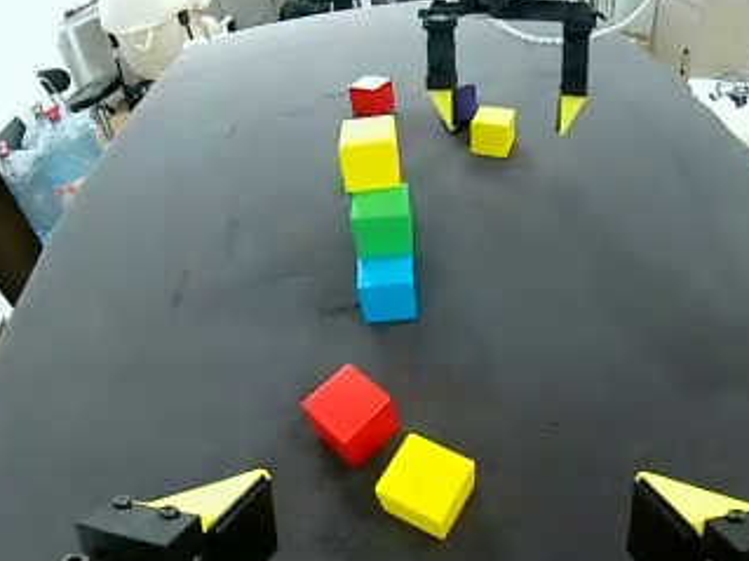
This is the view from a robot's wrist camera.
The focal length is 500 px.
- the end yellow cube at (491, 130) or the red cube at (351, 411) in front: The red cube.
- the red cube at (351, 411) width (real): 40 mm.
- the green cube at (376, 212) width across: 31 mm.
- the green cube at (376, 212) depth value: 257 mm.
